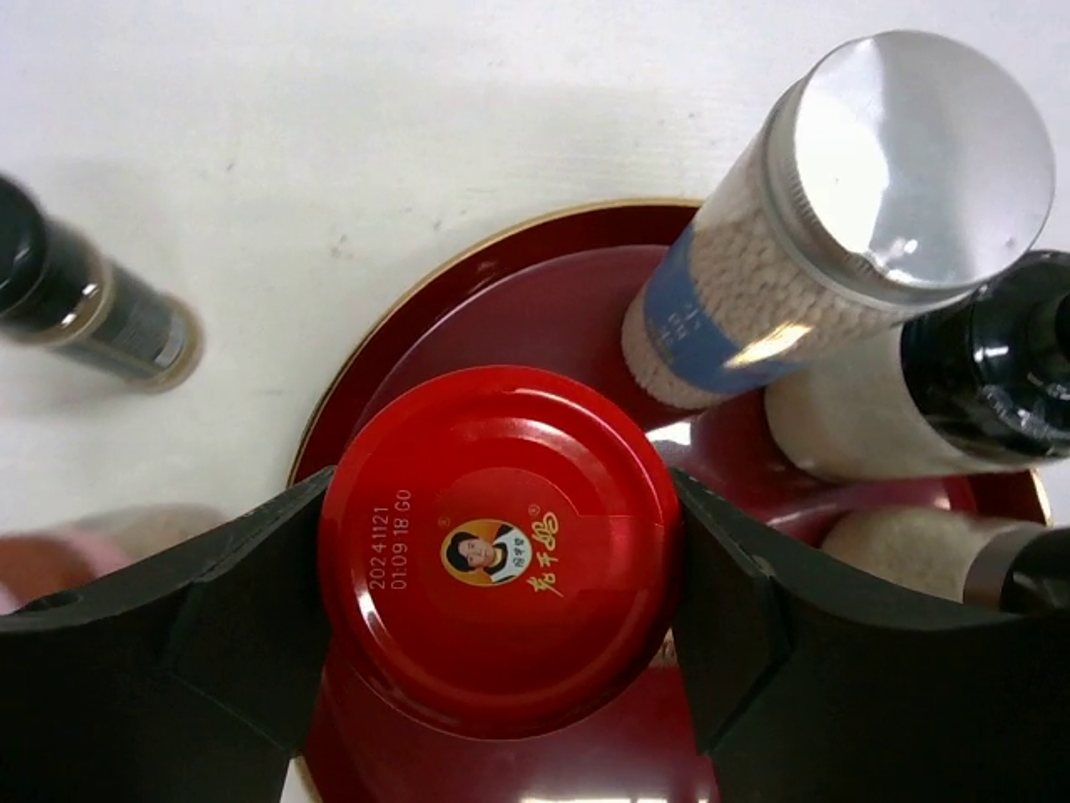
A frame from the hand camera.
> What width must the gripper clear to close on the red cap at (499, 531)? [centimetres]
6
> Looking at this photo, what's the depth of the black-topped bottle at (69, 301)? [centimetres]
18
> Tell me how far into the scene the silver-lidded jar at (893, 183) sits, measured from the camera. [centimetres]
13
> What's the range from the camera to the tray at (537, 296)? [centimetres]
28
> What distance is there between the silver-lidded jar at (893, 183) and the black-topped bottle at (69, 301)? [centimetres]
21
